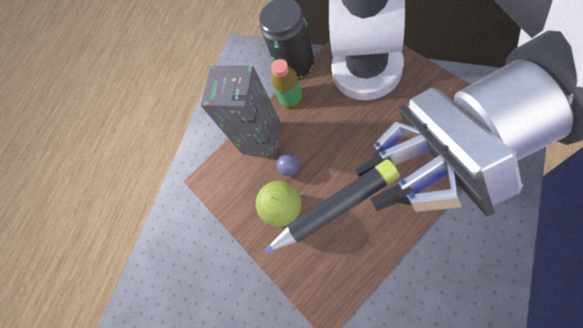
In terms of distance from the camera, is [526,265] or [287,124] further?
[287,124]

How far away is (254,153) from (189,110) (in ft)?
3.46

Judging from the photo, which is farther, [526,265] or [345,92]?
[345,92]

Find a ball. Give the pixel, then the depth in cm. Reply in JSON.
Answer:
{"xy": [287, 164], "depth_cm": 65.1}

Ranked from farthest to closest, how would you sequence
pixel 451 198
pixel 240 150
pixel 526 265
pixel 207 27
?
pixel 207 27
pixel 240 150
pixel 526 265
pixel 451 198

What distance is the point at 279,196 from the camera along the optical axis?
59.6cm

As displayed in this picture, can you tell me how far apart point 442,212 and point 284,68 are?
1.232 feet

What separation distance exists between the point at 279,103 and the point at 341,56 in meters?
0.16

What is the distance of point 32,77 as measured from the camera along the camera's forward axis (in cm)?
196.8

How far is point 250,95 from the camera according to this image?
1.805ft

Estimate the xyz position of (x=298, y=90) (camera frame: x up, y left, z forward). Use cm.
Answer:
(14.7, -1.4, 69.8)

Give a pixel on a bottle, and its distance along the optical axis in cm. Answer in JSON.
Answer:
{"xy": [286, 85], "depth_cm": 66.4}

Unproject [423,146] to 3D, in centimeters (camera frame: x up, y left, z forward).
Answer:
(1.5, -11.0, 29.2)

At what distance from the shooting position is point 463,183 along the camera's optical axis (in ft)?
0.80

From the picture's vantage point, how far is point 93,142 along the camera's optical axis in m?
1.71

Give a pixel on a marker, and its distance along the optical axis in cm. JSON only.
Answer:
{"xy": [337, 205], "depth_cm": 28.8}

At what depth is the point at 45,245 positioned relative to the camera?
1551mm

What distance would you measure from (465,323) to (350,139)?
1.188 feet

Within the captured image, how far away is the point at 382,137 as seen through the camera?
0.32 metres

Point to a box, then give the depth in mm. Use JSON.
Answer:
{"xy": [242, 109], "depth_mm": 540}

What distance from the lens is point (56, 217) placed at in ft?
5.23
